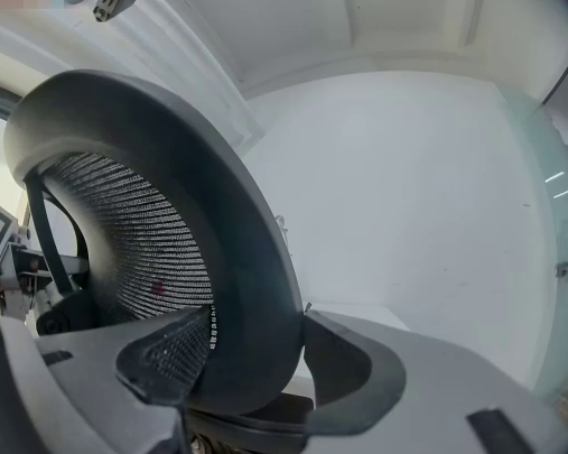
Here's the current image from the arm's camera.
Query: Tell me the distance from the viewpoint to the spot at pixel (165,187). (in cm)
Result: ~7.5 centimeters
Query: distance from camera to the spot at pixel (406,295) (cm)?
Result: ~70.9 centimeters
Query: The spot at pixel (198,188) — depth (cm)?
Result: ~7.5 centimeters
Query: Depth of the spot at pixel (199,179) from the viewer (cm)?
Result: ~7.3 centimeters
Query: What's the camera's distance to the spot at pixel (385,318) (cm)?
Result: ~58.5 centimeters
